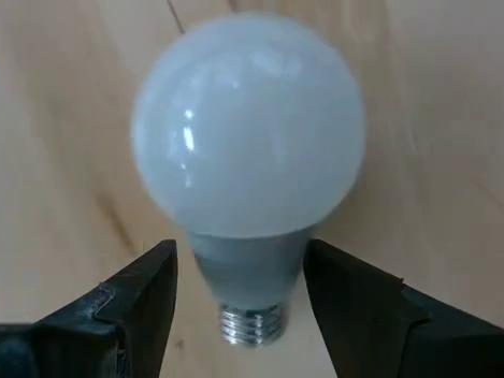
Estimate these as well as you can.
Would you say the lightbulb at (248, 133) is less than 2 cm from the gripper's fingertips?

no

